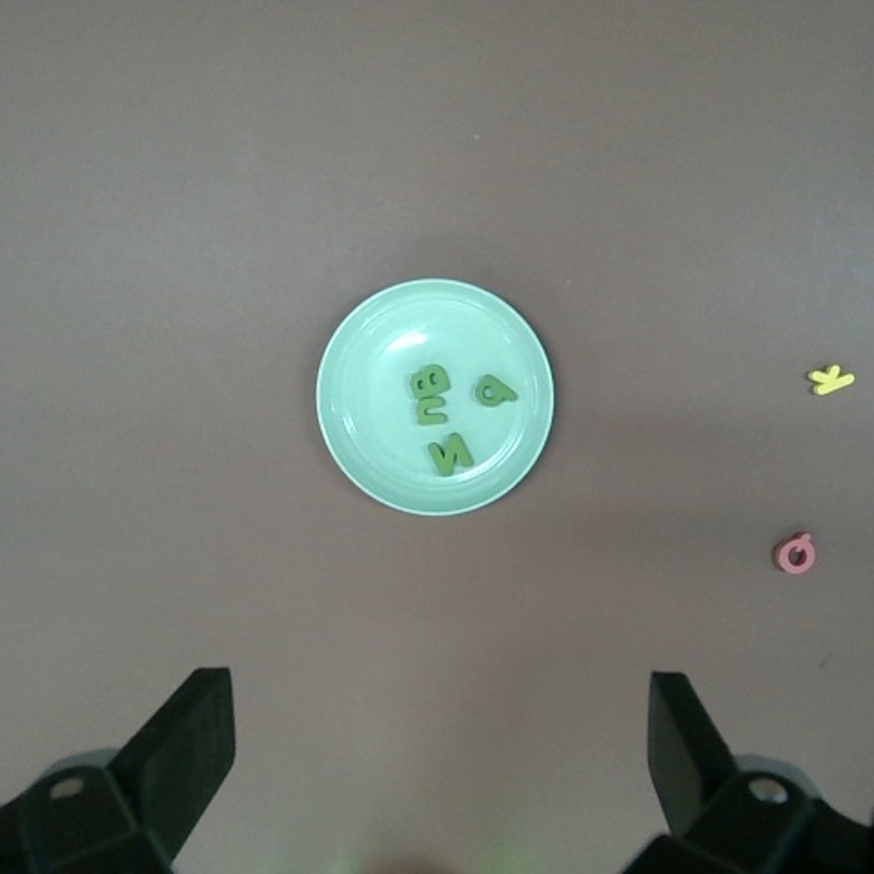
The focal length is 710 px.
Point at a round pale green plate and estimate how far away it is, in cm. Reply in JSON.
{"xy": [419, 326], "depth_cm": 60.5}
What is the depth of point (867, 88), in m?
0.579
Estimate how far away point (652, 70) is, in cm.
57.6
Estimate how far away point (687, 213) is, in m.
0.594
